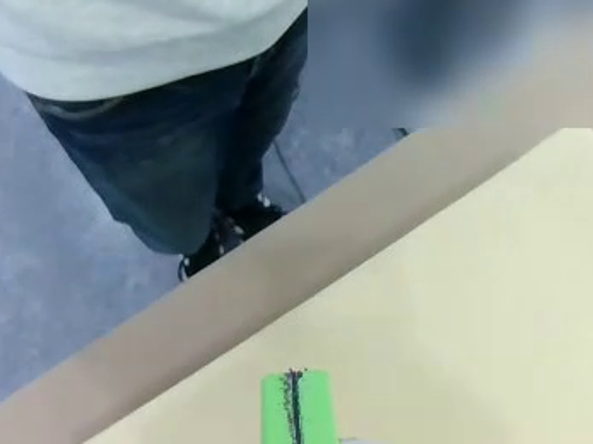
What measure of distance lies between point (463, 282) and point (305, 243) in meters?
0.144

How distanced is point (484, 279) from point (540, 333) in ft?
0.119

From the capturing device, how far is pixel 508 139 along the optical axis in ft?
1.349

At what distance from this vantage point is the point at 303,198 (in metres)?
1.354

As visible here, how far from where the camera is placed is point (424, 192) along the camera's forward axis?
40.1 centimetres

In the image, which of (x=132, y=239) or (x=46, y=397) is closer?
(x=46, y=397)

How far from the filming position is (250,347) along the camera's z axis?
0.258 m

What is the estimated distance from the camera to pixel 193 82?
1.675 ft

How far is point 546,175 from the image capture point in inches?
10.95

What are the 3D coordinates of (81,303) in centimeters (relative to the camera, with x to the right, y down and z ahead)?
(-48.3, 18.4, 133.3)

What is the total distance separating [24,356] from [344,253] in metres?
1.153

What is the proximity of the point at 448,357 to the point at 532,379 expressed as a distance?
40mm

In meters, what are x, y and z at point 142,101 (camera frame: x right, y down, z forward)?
(-0.130, -0.102, 0.507)

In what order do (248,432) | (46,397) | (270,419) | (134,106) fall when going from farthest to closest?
1. (134,106)
2. (46,397)
3. (248,432)
4. (270,419)

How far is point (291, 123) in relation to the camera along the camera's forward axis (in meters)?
1.396

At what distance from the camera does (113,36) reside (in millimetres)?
406

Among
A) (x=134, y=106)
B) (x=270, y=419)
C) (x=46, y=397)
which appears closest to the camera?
(x=270, y=419)

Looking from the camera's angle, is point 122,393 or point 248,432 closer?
point 248,432

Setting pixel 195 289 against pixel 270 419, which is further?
pixel 195 289

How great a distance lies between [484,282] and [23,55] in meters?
0.368

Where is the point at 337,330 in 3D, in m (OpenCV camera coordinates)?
(0.017, 0.046, 0.260)

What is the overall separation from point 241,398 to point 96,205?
1.226 meters

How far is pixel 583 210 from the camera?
274 mm
